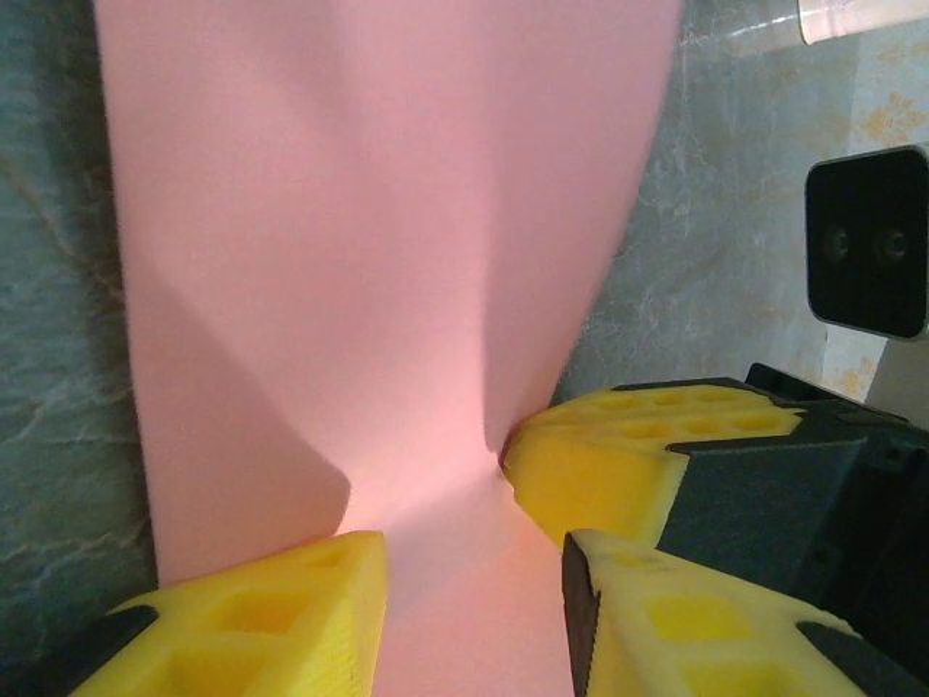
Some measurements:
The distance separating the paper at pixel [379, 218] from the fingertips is 0.058 meters.
